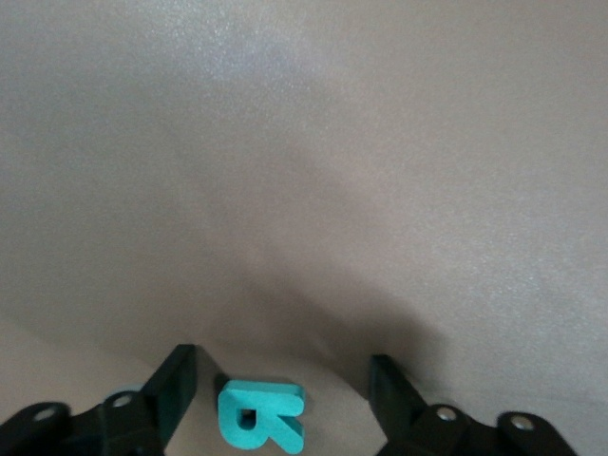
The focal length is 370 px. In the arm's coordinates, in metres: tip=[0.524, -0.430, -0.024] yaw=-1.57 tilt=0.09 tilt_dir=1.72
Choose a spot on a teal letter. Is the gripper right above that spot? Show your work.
Teal letter: at (256, 410)
Going straight down, the gripper lands at: (283, 371)
Error right in the image ≈ -0.008 m
Error up in the image ≈ -0.006 m
Image right, in the arm's axes = (cos(yaw), sin(yaw)) = (cos(-1.57), sin(-1.57)) = (0.001, -1.000)
Image up, in the arm's axes = (-sin(yaw), cos(yaw)) = (1.000, 0.001)
Move = error right · image right + error up · image up = -0.008 · (0.001, -1.000) + (-0.006) · (1.000, 0.001) = (-0.006, 0.008) m
New position = tip + move = (0.524, -0.430) + (-0.006, 0.008) = (0.518, -0.422) m
Length of the move = √((-0.006)² + 0.008²) = 0.010 m
Lined up (within 0.02 m)? 0.010 < 0.02, so yes
